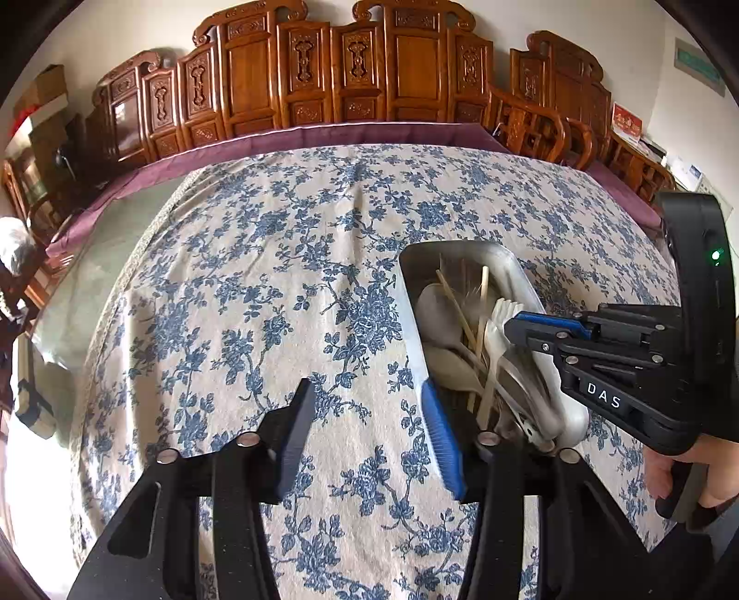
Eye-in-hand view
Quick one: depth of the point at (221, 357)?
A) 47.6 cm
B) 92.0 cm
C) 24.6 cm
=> C) 24.6 cm
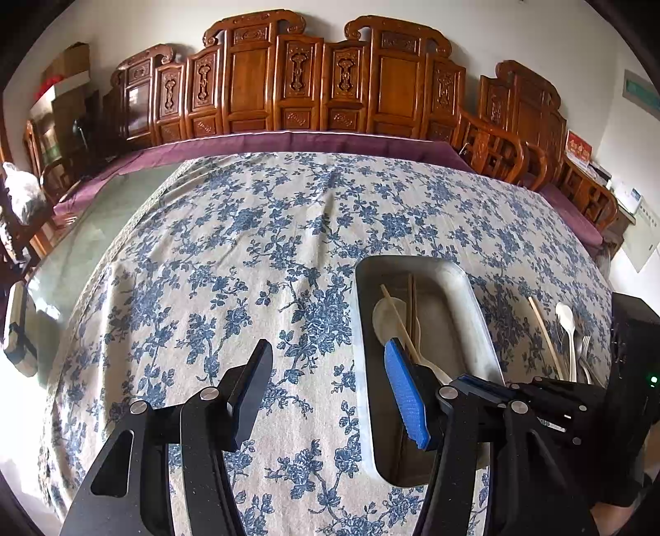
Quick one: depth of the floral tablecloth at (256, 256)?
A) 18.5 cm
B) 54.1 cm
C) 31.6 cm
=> C) 31.6 cm
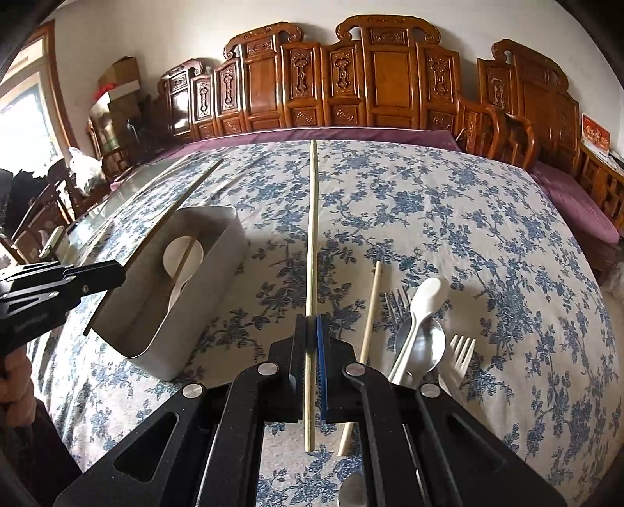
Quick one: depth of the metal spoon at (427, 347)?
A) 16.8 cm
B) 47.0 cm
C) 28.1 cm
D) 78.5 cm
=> A) 16.8 cm
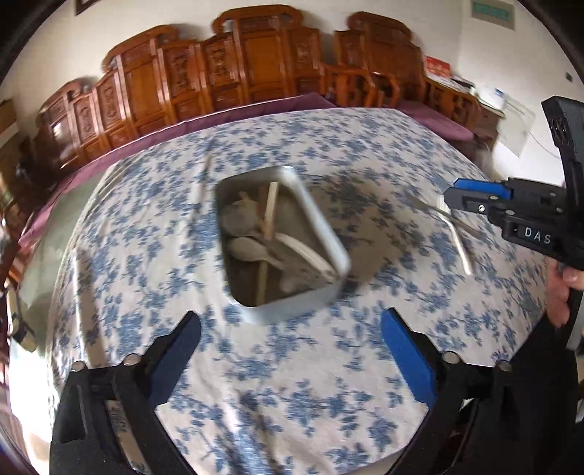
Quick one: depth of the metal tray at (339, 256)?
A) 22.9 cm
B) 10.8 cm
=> A) 22.9 cm
